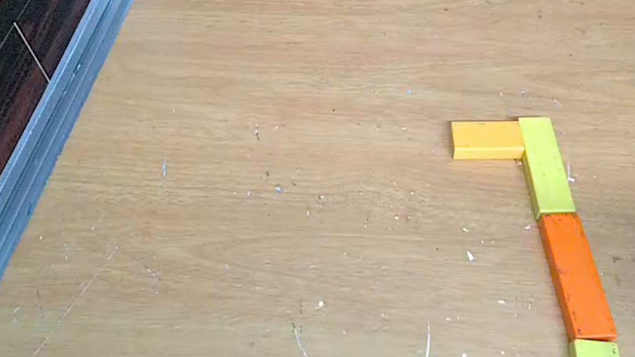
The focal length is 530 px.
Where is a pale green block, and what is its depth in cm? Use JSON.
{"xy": [544, 156], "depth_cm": 43.9}
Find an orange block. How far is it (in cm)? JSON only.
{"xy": [575, 274], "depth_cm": 38.0}
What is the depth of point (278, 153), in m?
0.46
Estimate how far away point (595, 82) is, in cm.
50.2
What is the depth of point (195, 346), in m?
0.36
